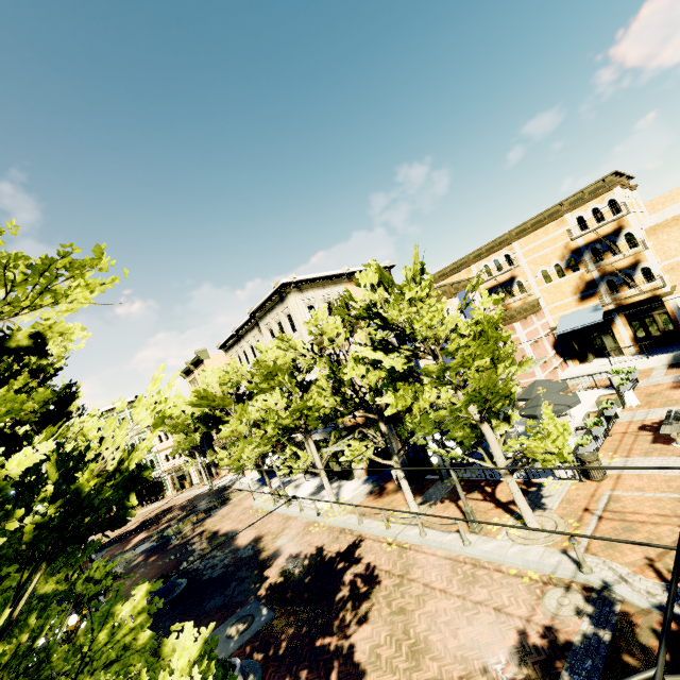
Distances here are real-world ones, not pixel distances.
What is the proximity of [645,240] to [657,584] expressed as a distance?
2235 centimetres

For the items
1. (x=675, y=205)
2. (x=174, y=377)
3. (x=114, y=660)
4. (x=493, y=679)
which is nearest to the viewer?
(x=174, y=377)

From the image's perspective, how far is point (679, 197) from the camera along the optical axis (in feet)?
83.6

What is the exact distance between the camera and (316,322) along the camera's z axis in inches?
570

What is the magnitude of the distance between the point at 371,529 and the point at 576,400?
35.6 feet

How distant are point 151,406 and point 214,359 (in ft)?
125

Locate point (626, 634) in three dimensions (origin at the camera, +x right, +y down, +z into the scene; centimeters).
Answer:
(596, 614, 708)

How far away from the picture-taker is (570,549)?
9727 millimetres

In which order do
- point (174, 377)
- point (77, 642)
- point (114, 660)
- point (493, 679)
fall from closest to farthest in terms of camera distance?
point (174, 377), point (114, 660), point (77, 642), point (493, 679)

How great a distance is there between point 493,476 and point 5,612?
16.6 m

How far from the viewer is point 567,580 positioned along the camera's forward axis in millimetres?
8906

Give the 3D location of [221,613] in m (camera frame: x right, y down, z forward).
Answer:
(-4.80, 11.08, 13.77)

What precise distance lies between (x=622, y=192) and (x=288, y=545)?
2956 centimetres

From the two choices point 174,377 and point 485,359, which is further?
point 485,359

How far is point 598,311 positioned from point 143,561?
36606 millimetres

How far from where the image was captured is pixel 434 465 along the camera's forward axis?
17344mm

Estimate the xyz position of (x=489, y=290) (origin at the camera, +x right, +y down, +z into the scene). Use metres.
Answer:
(13.35, -4.42, 30.41)

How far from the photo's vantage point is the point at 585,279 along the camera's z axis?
24938mm

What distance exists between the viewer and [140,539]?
1192 inches

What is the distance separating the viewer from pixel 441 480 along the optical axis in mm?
17250

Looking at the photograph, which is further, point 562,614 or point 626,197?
point 626,197

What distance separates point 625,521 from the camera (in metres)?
9.95
